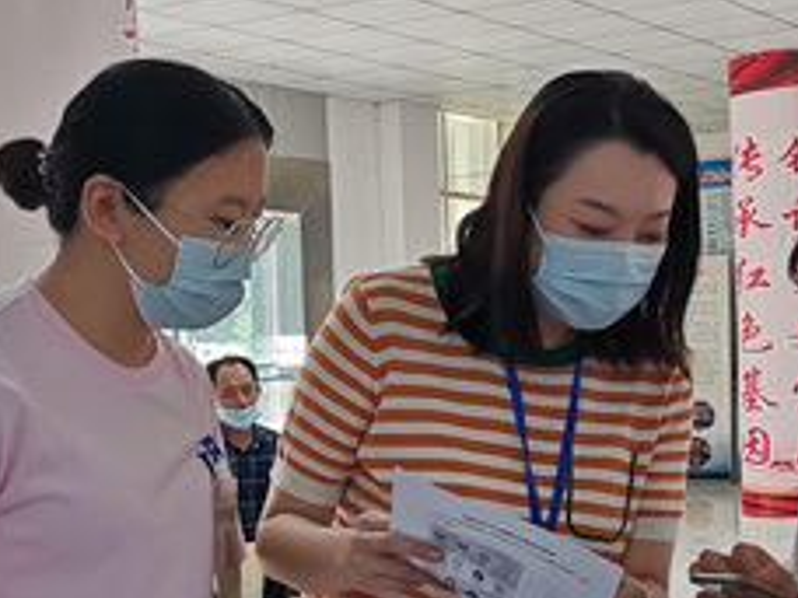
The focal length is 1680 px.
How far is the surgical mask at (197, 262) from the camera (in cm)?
154.0
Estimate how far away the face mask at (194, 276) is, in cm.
154.0
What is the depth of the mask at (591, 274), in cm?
163.0
